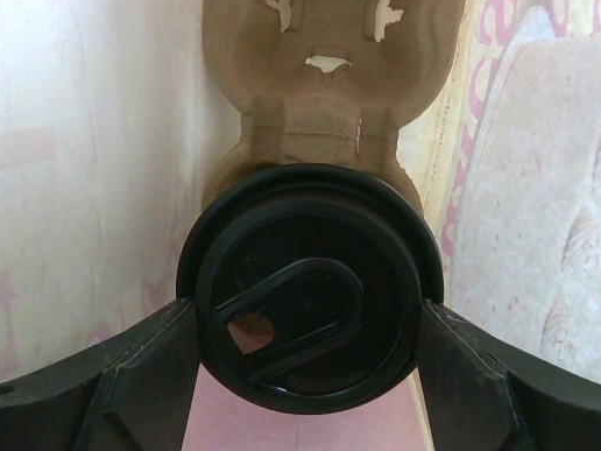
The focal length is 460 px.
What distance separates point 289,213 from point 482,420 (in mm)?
78

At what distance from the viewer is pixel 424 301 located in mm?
139

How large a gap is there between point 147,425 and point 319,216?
74 mm

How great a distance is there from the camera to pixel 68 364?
8.9cm

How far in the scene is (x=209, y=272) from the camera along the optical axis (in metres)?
0.14

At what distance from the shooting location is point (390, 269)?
0.14 meters

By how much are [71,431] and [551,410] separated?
0.07 m

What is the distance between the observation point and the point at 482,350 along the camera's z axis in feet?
0.32

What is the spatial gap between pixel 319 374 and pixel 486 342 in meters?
0.07

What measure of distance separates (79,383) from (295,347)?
0.08 m

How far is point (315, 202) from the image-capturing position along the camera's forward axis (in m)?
0.14

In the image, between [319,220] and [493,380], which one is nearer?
[493,380]

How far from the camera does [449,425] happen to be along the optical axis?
11.0 cm

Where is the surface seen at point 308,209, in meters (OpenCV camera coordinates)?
(0.002, -0.005, 0.140)

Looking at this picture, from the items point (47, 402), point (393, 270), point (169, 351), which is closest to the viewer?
point (47, 402)

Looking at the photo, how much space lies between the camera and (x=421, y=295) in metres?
0.14

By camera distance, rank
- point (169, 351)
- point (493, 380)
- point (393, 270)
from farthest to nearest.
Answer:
point (393, 270) > point (169, 351) > point (493, 380)

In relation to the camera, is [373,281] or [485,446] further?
[373,281]

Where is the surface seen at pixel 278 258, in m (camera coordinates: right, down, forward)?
(-0.007, 0.010, 0.146)

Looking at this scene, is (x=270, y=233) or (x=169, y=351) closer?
(x=169, y=351)

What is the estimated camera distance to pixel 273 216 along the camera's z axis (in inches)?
5.53

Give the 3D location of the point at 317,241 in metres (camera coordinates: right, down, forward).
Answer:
(0.005, 0.005, 0.144)
